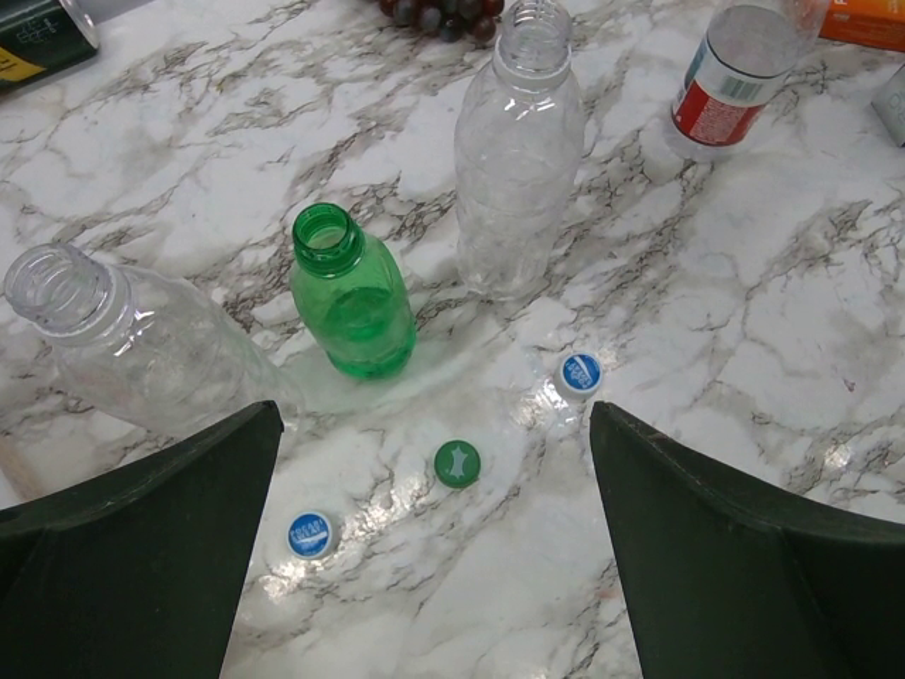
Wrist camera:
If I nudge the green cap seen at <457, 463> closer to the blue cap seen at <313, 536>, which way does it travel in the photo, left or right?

left

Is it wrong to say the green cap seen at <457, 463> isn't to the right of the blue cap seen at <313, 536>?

yes

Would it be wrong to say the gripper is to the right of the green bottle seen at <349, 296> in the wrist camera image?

no

